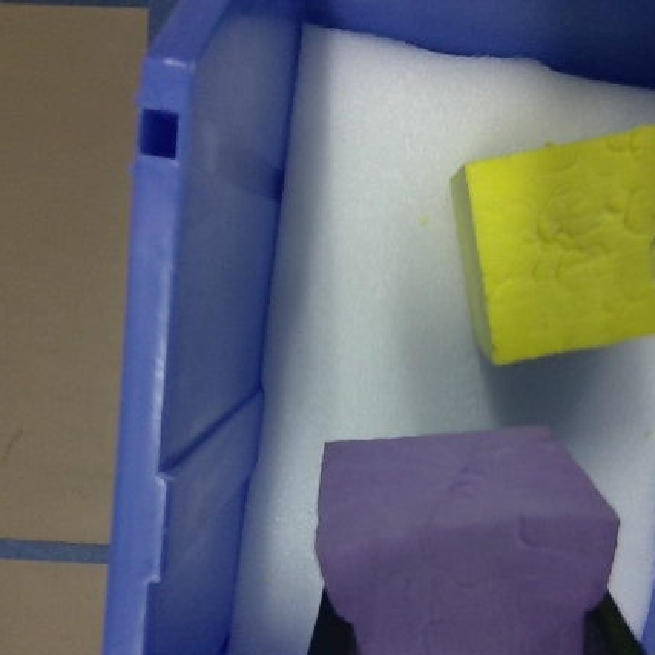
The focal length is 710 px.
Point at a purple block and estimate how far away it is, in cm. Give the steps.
Position in the image: (467, 545)
Endpoints: (325, 582), (606, 582)
Size in pixels = 606 - 325 = 281 px
Actual size ~ 5.4 cm
Depth = focal length * actual size / size in pixels = 710 * 5.4 / 281 = 13.6 cm
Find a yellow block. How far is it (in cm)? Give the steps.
Position in the image: (562, 223)
Endpoints: (553, 146), (590, 347)
Size in pixels = sqrt((590 - 553)**2 + (347 - 146)**2) = 204 px
Actual size ~ 6.1 cm
Depth = focal length * actual size / size in pixels = 710 * 6.1 / 204 = 21.2 cm
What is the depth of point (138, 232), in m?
0.167
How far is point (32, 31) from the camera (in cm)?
28.7
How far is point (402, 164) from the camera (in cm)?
26.2
